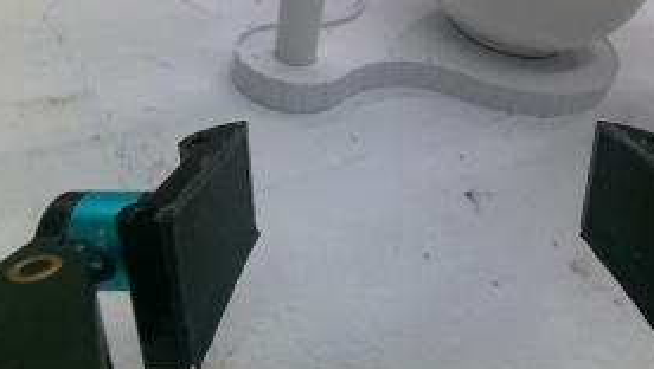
Which of these is closer to the viewer: the spot at pixel <167, 322> or the spot at pixel <550, 367>?
Answer: Should be the spot at pixel <167, 322>.
Which is the more faraway one, the spot at pixel <354, 128> or the spot at pixel <171, 190>?
Answer: It's the spot at pixel <354, 128>.
What's the camera's distance to the spot at pixel <69, 60> (mm)?
Answer: I'd estimate 242 mm.
Is the spot at pixel <321, 143> out past 400 mm from the camera?
Answer: no
how far apart the spot at pixel <354, 128> and the spot at pixel <167, 322>
Give it in mm.
Answer: I get 170 mm.
Any idea how far the spot at pixel <171, 190> is from the spot at pixel <321, 143> (mm)?
Answer: Best guess: 150 mm.
Is the camera more than 100 mm away from the spot at pixel <145, 206>?
Answer: no
